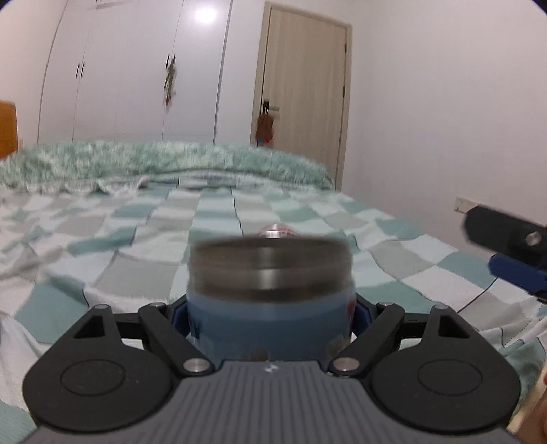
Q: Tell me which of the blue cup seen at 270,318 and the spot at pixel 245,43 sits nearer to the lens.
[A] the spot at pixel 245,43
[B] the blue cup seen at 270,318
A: [B] the blue cup seen at 270,318
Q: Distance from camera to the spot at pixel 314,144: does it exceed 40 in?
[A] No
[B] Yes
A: [B] Yes
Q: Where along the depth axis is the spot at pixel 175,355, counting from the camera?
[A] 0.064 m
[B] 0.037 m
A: [A] 0.064 m
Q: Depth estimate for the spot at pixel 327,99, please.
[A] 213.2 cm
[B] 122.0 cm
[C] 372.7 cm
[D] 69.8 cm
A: [A] 213.2 cm
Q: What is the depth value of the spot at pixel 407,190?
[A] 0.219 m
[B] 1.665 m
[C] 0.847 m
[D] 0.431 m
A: [B] 1.665 m
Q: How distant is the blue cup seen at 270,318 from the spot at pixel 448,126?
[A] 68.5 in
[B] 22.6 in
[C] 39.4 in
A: [A] 68.5 in
